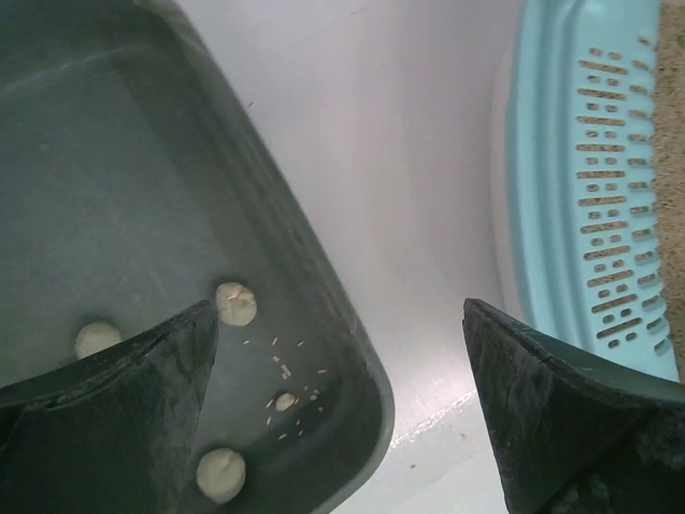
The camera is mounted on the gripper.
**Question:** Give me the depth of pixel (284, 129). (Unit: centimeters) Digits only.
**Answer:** 30.1

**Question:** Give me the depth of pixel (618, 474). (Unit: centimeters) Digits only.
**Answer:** 6.6

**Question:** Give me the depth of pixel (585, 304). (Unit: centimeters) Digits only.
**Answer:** 22.4

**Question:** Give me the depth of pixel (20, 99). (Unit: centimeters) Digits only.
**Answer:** 27.1

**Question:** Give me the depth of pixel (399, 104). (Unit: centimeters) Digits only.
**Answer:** 31.0

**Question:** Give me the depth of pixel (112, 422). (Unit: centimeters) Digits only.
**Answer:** 8.3

